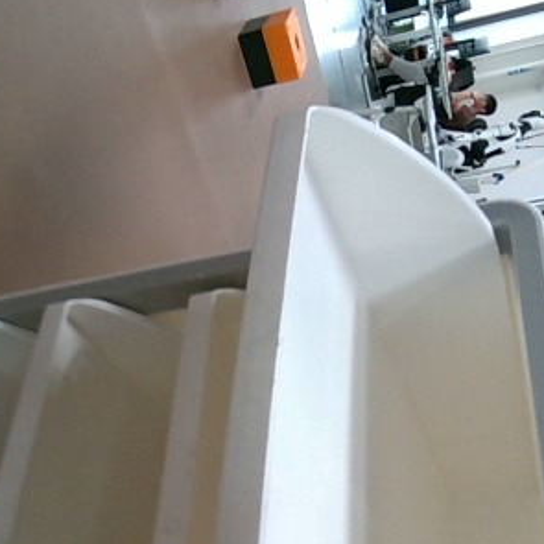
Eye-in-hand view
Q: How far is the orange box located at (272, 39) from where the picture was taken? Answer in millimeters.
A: 873
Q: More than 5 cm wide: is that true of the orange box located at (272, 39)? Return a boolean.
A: true
